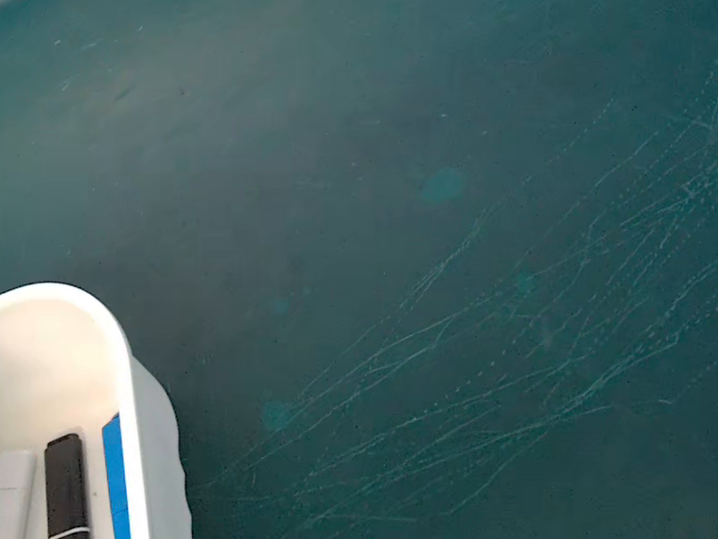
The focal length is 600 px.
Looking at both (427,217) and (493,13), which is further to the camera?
(493,13)

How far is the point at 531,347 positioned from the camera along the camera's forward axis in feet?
0.801

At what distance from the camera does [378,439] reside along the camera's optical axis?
235 mm

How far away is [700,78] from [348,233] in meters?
0.153

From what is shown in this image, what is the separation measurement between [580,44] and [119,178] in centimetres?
23.9

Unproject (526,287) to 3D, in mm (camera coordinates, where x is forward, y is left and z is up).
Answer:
(257, -62, -8)

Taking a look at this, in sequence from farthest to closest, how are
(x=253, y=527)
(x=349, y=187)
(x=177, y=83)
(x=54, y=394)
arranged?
(x=177, y=83) → (x=349, y=187) → (x=54, y=394) → (x=253, y=527)

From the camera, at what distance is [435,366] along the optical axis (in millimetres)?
246

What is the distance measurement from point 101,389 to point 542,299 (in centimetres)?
18.8

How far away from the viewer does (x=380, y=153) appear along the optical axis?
303mm

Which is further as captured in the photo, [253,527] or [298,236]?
[298,236]

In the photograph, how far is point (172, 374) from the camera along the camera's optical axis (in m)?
0.263

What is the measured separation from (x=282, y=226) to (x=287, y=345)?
0.059 meters

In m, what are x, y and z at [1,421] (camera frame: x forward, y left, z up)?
(0.248, 0.166, -0.066)

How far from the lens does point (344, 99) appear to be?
0.324 meters

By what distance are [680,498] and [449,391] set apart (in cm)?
7.6

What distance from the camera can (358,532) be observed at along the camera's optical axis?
0.219 meters

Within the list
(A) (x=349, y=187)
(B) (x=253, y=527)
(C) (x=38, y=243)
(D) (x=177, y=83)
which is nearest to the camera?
(B) (x=253, y=527)

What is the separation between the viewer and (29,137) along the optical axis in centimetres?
36.5

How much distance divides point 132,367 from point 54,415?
0.090 meters

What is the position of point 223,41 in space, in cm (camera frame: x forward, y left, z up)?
(36.8, 8.5, 12.9)

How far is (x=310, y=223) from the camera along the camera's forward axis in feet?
0.952

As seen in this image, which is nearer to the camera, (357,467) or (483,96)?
(357,467)
